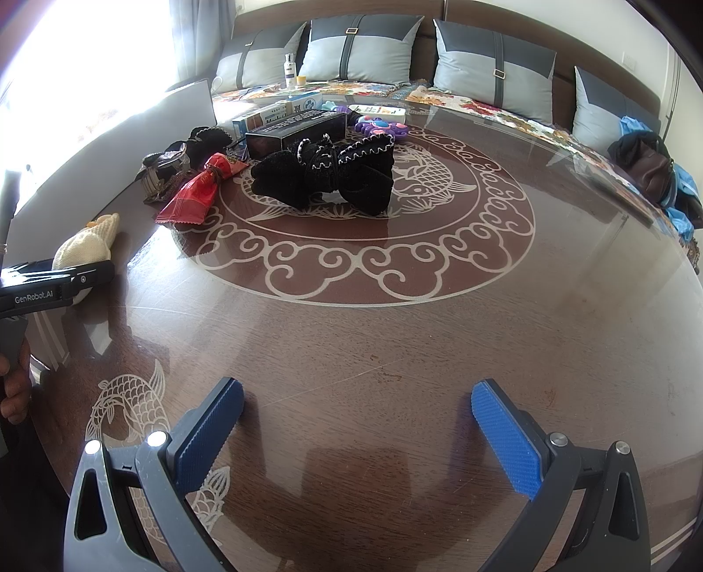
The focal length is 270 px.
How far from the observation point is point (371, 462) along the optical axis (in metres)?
0.097

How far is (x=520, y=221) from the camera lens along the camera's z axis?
191 millimetres

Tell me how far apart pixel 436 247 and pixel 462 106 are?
88.8 cm

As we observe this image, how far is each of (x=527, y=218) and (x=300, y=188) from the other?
19.0 centimetres

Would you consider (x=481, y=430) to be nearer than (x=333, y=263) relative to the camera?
Yes

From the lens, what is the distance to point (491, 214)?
194mm

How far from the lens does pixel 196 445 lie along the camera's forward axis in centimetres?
6.2

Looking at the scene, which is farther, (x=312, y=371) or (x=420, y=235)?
(x=420, y=235)

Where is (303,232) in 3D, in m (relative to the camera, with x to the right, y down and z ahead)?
(-0.035, -0.047, 0.176)

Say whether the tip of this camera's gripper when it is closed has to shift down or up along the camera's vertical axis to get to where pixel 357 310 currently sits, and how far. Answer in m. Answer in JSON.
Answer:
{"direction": "up", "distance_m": 0.032}

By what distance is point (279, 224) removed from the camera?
0.598 ft

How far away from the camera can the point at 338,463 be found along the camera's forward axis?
96 mm

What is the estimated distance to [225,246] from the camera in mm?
171

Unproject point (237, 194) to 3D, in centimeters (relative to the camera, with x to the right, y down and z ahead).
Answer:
(-10.5, -9.6, 21.1)

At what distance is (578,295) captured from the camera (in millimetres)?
146

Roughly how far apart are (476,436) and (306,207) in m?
0.184

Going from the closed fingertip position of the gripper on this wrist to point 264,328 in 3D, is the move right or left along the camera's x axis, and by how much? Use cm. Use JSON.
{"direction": "left", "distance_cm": 4.8}

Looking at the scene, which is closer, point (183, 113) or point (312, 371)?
point (312, 371)

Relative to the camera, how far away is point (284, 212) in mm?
191

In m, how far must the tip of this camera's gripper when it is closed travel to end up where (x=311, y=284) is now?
0.057

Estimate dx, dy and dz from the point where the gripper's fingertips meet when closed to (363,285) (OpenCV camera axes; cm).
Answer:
(0.3, -4.6, 2.0)

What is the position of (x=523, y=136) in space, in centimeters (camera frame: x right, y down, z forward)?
(31.4, -31.1, 36.4)

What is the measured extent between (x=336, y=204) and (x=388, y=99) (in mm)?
421

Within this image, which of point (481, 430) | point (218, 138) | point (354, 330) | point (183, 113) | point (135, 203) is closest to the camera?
point (481, 430)

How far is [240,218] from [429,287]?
5.81 inches

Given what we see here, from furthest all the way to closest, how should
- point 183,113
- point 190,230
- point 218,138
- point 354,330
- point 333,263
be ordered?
point 183,113 → point 218,138 → point 190,230 → point 333,263 → point 354,330

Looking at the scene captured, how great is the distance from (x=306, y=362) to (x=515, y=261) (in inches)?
5.90
